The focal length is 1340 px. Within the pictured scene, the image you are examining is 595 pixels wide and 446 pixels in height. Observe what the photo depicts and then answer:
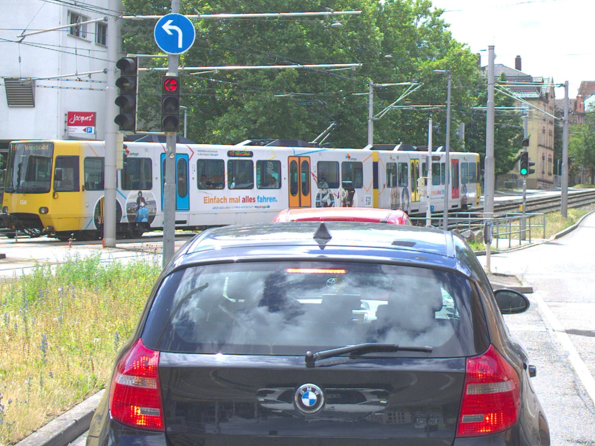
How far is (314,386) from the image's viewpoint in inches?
170

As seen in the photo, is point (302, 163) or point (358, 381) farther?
point (302, 163)

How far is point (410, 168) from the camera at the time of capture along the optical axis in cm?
6153

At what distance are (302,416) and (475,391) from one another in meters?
0.58

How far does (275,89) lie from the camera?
72067 millimetres

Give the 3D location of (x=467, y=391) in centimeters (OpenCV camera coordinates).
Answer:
(55, 55, 435)

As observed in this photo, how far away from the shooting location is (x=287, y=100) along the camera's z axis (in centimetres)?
7017

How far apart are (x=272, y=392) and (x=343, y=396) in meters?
0.23

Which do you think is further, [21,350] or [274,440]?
[21,350]

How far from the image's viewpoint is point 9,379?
9199 millimetres

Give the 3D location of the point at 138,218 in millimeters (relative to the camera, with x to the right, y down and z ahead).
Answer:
(-5542, -153, 46733)

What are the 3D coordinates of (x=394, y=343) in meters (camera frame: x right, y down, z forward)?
(0.36, 0.45, 5.00)

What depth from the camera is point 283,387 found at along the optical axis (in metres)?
4.36

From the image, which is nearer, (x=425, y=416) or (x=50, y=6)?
(x=425, y=416)

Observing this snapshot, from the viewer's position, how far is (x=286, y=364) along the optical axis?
446cm

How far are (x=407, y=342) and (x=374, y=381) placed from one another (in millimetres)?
533

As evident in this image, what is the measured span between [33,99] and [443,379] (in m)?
66.6

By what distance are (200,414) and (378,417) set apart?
0.59 m

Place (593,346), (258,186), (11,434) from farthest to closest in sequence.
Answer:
1. (258,186)
2. (593,346)
3. (11,434)

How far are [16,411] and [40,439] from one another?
0.48 m

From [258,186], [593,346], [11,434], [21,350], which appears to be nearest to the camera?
[11,434]

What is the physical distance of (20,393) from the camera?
31.1ft

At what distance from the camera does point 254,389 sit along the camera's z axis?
4.43 metres
